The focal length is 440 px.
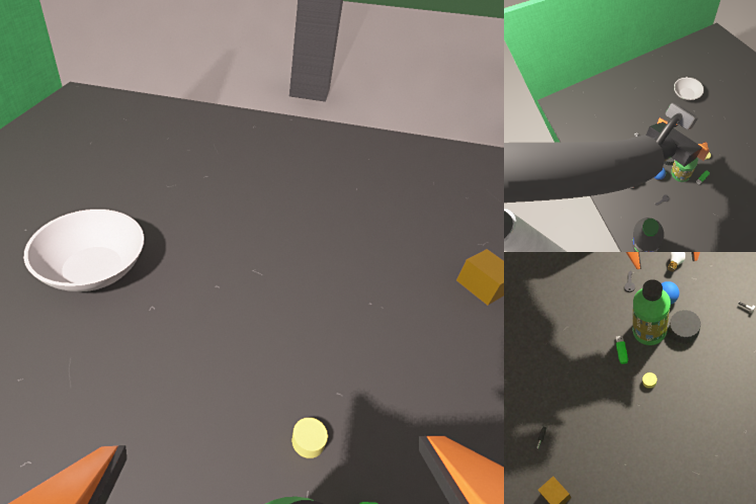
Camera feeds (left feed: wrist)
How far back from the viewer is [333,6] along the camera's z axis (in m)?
2.105

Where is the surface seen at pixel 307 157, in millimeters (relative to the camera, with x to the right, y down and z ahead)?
(73, -125, 585)

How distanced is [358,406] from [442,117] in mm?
2350

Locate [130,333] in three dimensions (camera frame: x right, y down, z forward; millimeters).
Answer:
(-100, 68, 370)

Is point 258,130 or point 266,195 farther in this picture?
point 258,130

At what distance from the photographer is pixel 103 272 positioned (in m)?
0.414

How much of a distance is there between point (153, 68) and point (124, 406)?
2.710 m

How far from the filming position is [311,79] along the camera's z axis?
2.360 meters

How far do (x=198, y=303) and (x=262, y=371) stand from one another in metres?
0.089

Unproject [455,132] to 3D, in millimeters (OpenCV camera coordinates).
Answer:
(1025, -603, 2215)

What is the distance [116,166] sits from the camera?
1.818 ft

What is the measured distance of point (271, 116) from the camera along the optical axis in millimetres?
670

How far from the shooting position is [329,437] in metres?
0.310

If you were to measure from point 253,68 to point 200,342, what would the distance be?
267.0cm

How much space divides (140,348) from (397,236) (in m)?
0.285

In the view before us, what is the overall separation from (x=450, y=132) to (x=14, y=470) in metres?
2.362

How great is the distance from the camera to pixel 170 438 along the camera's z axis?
30.7cm

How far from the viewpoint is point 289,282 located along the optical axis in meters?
0.419

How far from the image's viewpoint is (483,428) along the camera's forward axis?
318 mm
